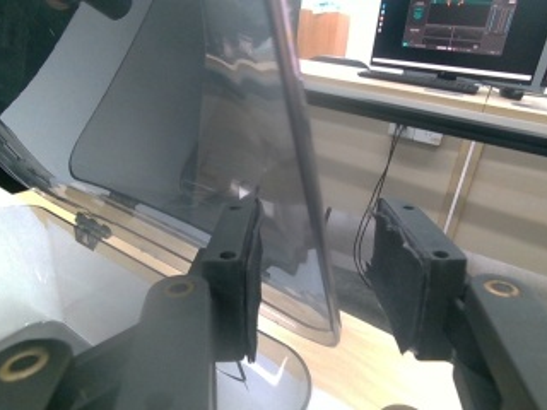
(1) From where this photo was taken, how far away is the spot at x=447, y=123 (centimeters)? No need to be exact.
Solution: 83
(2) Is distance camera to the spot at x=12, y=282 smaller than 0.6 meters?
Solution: yes
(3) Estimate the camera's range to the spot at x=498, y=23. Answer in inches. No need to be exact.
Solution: 49
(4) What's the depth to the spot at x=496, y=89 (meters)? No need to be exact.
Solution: 1.31
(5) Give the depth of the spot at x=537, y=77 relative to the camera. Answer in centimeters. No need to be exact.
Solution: 124
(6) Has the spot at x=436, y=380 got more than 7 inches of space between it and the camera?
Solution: yes
